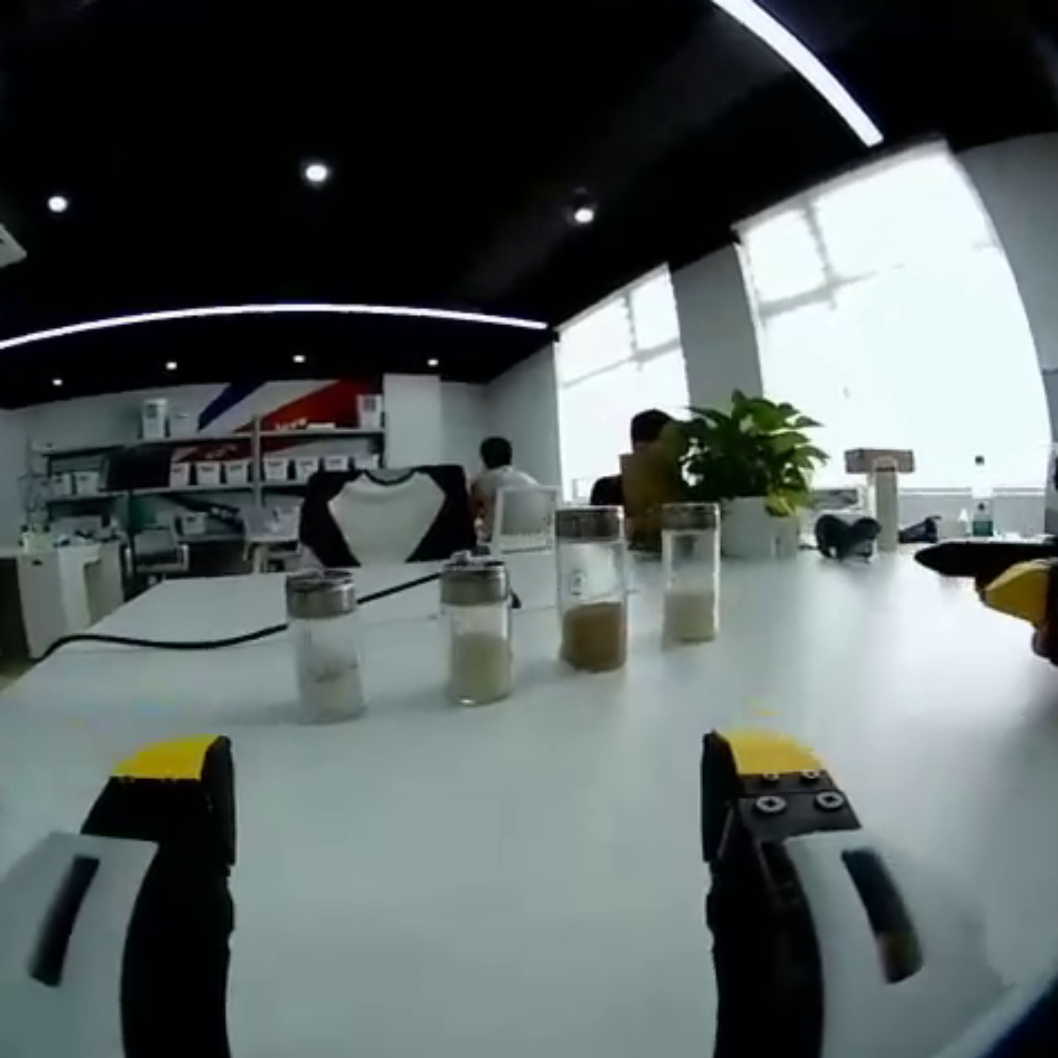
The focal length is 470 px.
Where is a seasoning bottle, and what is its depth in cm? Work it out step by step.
Position in the image: (587, 531)
Endpoints: (557, 589), (624, 587)
Size in pixels = √((624 − 557)² + (589 − 587)²) = 67 px
True size ≈ 5.0 cm
Distance from the camera = focal length × true size ÷ size in pixels = 470 × 5.0 ÷ 67 = 35.1 cm
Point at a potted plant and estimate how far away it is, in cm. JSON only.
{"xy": [752, 457], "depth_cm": 85.2}
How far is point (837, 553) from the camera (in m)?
0.72
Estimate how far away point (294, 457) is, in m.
4.74
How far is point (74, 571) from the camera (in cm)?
231.6
